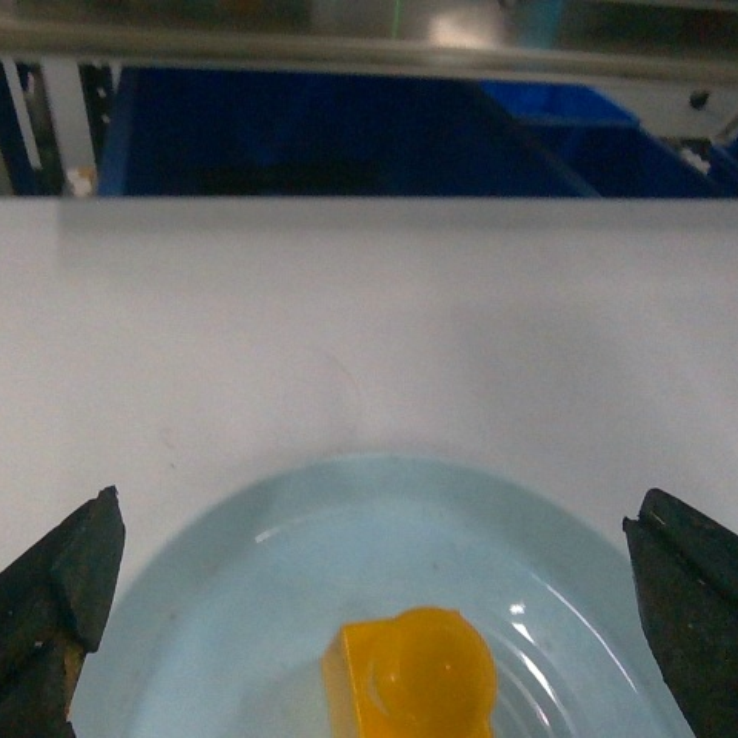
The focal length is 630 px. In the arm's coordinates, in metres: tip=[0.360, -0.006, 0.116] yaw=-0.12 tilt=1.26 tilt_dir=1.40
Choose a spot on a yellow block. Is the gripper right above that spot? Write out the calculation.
Yellow block: at (412, 677)
Going straight down, the gripper lands at: (329, 645)
Offset right in the picture ≈ 0.014 m
Offset up in the picture ≈ -0.011 m
Picture right, in the arm's axes = (cos(yaw), sin(yaw)) = (cos(-0.12), sin(-0.12)) = (0.993, -0.120)
Picture up, in the arm's axes = (-sin(yaw), cos(yaw)) = (0.120, 0.993)
Move = offset right × picture right + offset up × picture up = 0.014 × (0.993, -0.120) + (-0.011) × (0.120, 0.993) = (0.013, -0.013) m
New position = tip + move = (0.360, -0.006) + (0.013, -0.013) = (0.373, -0.019) m
Length of the move = √(0.013² + (-0.013)²) = 0.018 m
Lined up (within 0.02 m)? 0.018 < 0.02, so yes
